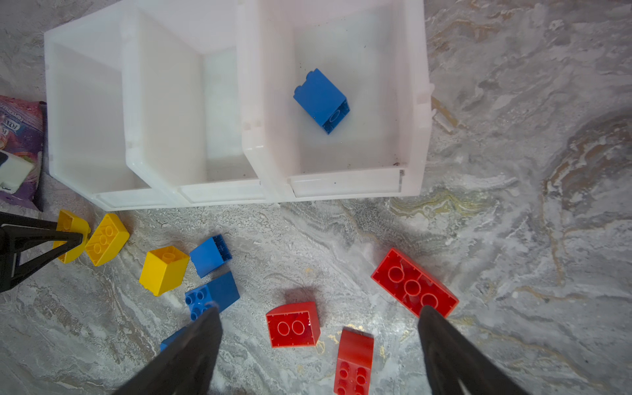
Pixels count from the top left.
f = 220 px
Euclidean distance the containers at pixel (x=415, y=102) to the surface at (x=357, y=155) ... 0.089 meters
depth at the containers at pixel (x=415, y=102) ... 0.135 meters
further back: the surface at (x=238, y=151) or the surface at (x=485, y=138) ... The surface at (x=238, y=151)
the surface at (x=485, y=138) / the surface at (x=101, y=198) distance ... 0.410 meters
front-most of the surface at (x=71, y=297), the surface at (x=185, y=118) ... The surface at (x=185, y=118)
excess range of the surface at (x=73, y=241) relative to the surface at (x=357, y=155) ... 0.080 meters
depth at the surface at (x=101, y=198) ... 0.262 meters
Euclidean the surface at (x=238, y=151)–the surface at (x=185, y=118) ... 0.062 meters
